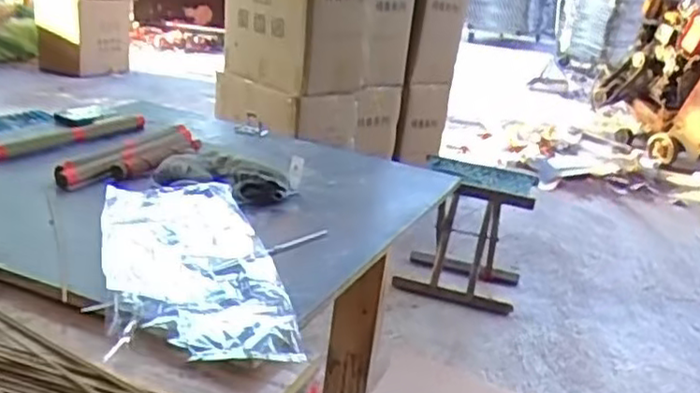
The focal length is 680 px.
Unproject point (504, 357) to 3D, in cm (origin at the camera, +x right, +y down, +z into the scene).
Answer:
(32.7, 34.1, 144.1)

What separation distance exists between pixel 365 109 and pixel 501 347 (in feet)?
2.831

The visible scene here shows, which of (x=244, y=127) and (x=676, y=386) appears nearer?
(x=244, y=127)

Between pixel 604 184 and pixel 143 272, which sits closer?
pixel 143 272

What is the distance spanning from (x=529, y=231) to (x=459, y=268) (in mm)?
421

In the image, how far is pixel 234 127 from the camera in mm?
1282

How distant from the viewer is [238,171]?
3.120 feet

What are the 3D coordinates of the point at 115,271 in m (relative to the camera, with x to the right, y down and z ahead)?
(-0.222, 0.071, 0.645)

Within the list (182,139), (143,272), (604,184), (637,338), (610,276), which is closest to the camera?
(143,272)

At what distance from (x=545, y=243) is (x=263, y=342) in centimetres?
161.4

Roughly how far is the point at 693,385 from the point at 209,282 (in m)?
1.181

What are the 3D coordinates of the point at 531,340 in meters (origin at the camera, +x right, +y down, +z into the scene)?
(0.399, 0.317, 1.503)

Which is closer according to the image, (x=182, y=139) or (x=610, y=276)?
(x=182, y=139)

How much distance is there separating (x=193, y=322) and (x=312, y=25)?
110.7 cm

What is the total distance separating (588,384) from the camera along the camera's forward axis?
1387 millimetres

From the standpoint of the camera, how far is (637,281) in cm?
190.3

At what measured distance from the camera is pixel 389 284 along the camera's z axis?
162.8 cm

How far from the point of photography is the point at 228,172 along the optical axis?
965 mm

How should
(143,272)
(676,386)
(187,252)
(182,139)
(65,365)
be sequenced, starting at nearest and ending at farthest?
(65,365)
(143,272)
(187,252)
(182,139)
(676,386)

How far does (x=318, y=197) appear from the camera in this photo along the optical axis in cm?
99.3

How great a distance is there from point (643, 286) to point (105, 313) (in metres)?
1.617

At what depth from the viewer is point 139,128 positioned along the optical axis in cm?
121.8

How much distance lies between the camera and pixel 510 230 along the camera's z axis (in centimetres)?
206.8
